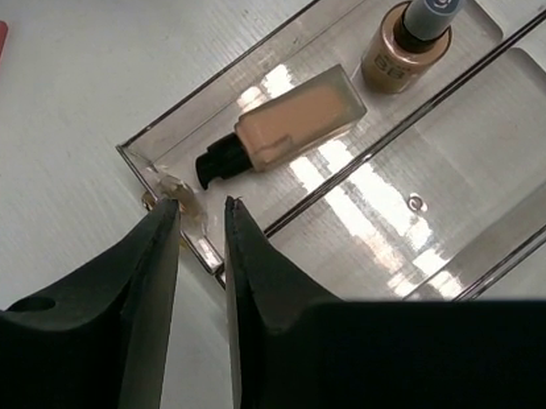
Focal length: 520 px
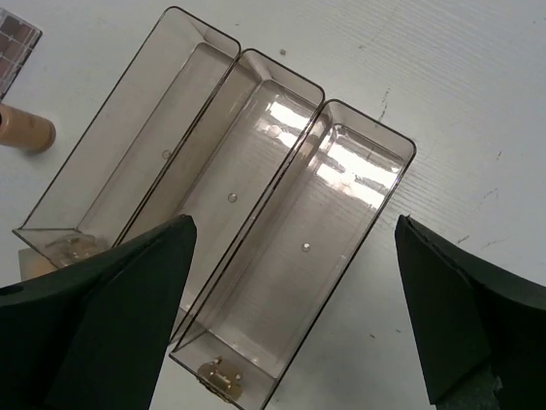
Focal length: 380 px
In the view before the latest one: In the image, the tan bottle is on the right.
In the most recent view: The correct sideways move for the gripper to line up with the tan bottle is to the left.
